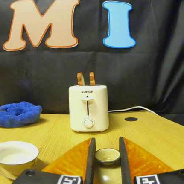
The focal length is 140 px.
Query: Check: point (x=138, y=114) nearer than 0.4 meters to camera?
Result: No.
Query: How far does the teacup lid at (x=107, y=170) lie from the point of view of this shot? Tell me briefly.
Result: Roughly 0.097 meters from the viewpoint.
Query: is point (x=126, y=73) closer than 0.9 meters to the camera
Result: Yes.
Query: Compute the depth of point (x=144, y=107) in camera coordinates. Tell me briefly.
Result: The camera is 0.677 meters from point (x=144, y=107).
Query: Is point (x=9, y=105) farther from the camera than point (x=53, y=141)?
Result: Yes.
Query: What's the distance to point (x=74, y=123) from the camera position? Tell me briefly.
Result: About 0.462 meters.
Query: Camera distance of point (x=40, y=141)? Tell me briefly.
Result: Estimated at 0.370 meters.
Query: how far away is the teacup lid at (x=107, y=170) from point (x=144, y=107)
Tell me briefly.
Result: approx 0.636 meters
